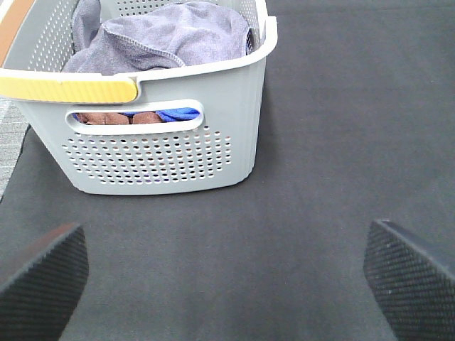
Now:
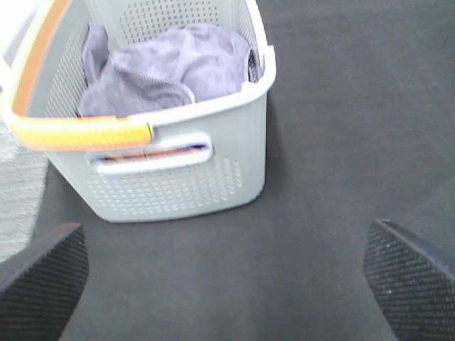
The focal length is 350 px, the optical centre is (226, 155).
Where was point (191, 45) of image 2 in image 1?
[188, 20]
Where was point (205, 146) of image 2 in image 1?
[195, 110]
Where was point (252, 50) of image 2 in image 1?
[251, 29]
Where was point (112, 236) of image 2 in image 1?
[88, 209]
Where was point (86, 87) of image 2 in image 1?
[73, 54]
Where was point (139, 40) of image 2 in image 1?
[134, 13]
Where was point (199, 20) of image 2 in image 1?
out of view
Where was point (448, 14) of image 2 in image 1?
[450, 16]
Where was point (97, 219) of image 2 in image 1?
[72, 189]
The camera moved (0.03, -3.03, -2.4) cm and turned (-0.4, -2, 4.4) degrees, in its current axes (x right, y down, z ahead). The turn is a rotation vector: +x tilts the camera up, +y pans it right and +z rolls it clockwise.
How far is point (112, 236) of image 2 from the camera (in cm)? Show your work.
In image 1: (88, 209)
Lens distortion: small
With the camera's turn undone = (88, 209) rotated by (0.4, 2, -4.4) degrees = (106, 216)
Disparity in y = 216 − 236 = -20 px
Pixels from centre = 216 − 155 = 61 px
Depth = (focal length × move down − pixels from centre × move ahead) ÷ disparity = (350 × (-3.03) − 61 × (-2.4)) ÷ (-20) = (-1060.5 − (-146.4)) ÷ (-20) = -914.1 ÷ (-20) = 45.7 cm
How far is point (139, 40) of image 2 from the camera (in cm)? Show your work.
In image 1: (134, 13)
Lens distortion: small
With the camera's turn undone = (134, 13) rotated by (0.4, 2, -4.4) degrees = (136, 18)
Disparity in y = 18 − 40 = -22 px
Pixels from centre = 18 − 155 = -137 px
Depth = (focal length × move down − pixels from centre × move ahead) ÷ disparity = (350 × (-3.03) − (-137) × (-2.4)) ÷ (-22) = (-1060.5 − 328.8) ÷ (-22) = -1389.3 ÷ (-22) = 63.1 cm
